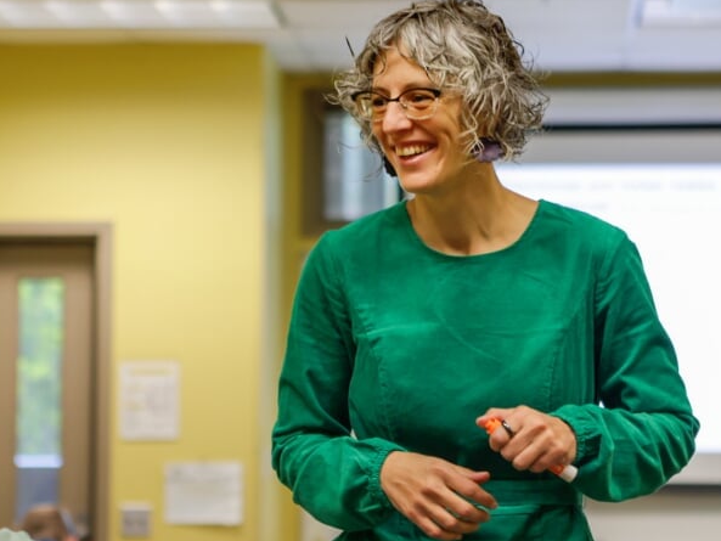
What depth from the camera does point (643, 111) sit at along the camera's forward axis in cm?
649

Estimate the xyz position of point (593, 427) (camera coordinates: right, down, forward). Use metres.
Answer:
(0.20, 0.13, 1.40)

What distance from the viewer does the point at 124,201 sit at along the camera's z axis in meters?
5.99

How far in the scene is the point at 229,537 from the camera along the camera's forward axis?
591 centimetres

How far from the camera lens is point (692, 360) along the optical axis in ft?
21.1

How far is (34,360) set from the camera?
20.2 feet

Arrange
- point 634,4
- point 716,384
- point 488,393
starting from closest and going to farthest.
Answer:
point 488,393 → point 634,4 → point 716,384

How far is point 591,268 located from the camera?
1528 millimetres

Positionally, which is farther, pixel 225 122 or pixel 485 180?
pixel 225 122

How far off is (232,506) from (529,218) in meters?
4.47

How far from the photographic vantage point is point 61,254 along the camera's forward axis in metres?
6.14

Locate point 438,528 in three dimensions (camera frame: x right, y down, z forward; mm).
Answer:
(64, 212, 1372)

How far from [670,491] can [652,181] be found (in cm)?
119

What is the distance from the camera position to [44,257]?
20.1ft

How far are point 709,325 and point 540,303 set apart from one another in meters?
5.05

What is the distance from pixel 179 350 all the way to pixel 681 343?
1.93 meters

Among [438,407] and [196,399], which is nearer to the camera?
[438,407]

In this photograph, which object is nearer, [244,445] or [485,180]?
[485,180]

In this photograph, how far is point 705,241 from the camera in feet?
21.1

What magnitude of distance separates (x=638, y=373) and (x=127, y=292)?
461 centimetres

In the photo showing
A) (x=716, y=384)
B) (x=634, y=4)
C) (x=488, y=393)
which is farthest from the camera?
(x=716, y=384)

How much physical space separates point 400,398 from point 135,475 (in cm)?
455

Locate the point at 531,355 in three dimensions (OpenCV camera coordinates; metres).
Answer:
(0.15, 0.08, 1.49)
